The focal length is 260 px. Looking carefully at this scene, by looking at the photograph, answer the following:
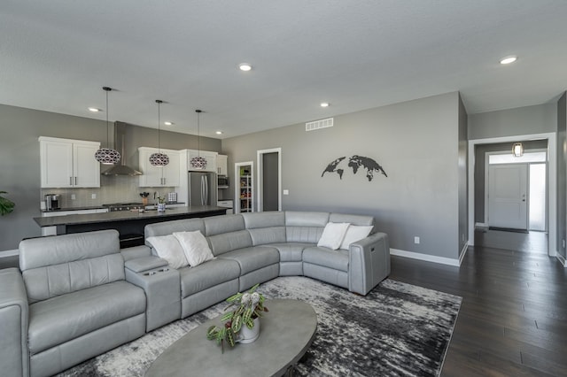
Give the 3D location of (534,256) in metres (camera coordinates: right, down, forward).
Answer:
(4.73, 1.28, 4.84)

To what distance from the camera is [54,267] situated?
7.77 feet

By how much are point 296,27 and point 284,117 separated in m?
3.42

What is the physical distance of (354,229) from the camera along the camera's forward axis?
3.84 meters

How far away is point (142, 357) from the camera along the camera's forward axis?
6.91 feet

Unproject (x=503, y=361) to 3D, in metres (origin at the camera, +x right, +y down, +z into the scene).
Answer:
(1.75, 1.37, 2.04)

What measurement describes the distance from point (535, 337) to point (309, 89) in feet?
13.0

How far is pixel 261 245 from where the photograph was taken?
4156 millimetres

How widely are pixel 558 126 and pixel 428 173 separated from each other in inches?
101

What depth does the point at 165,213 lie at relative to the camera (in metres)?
4.41

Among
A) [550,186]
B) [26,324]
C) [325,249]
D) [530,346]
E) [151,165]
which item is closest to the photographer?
[26,324]

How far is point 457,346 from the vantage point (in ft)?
7.29

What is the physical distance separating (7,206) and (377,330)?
243 inches

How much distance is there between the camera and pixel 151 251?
3041 millimetres

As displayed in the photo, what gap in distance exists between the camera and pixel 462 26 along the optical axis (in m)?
2.50

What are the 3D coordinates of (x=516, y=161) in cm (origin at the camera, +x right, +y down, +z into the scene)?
(676, -79, 747)

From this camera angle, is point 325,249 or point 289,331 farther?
point 325,249

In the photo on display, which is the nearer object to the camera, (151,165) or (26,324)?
(26,324)

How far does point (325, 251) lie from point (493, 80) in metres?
3.54

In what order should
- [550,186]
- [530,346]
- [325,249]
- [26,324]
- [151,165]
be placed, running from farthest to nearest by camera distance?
[151,165] → [550,186] → [325,249] → [530,346] → [26,324]

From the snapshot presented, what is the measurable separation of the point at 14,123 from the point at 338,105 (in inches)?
251

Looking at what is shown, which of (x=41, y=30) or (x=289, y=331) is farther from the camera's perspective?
(x=41, y=30)

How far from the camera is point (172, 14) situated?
231cm
